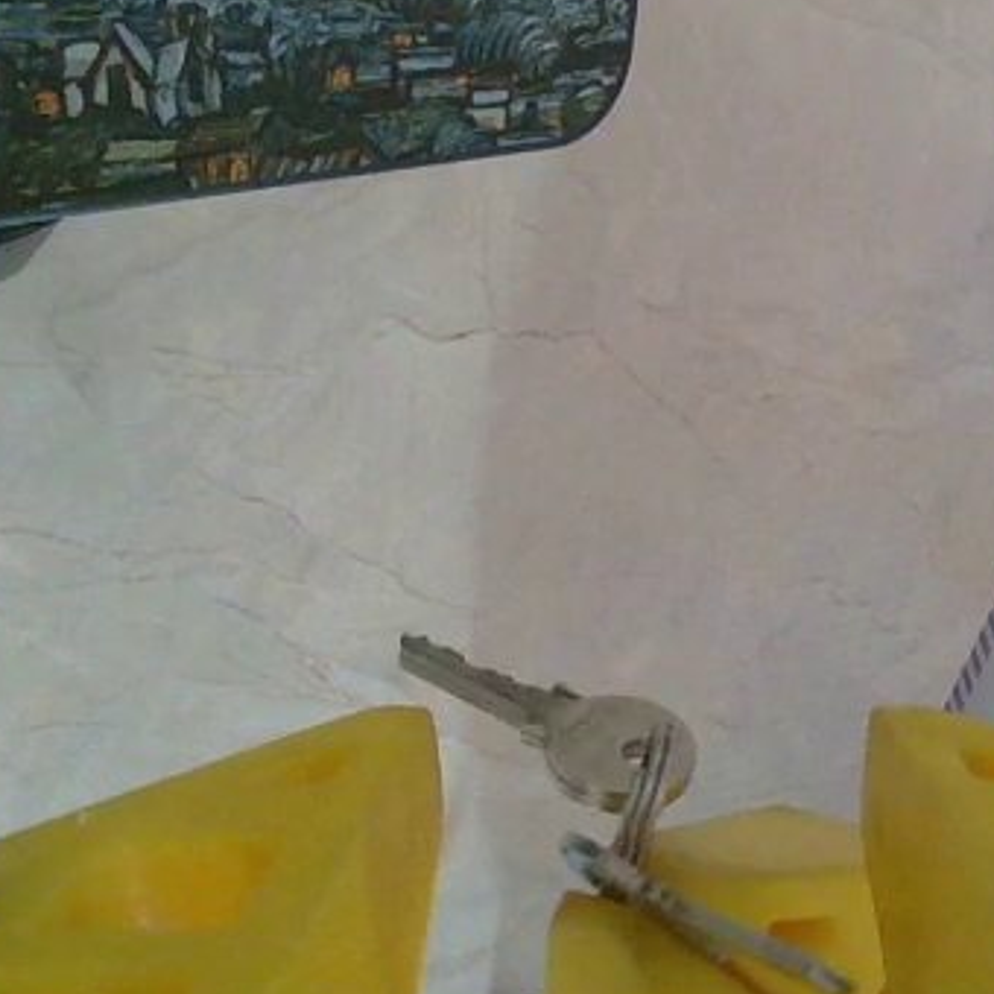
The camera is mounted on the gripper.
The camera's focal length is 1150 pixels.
In gripper coordinates, the vertical delta from the gripper's pointing axis to the key near 723,939 is two centimetres down.
